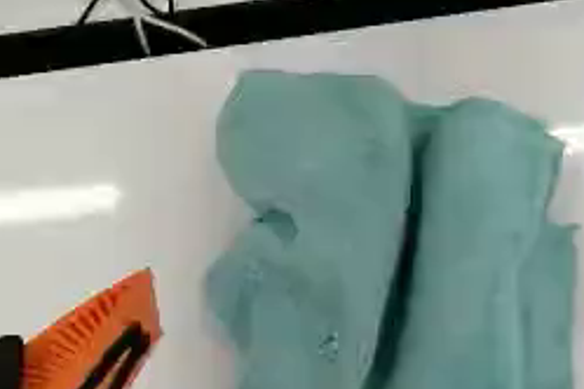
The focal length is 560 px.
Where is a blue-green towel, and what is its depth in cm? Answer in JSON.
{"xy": [395, 289], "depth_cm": 27.6}
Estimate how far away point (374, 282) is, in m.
0.252
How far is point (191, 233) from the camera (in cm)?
30.6
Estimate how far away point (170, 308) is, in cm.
29.2
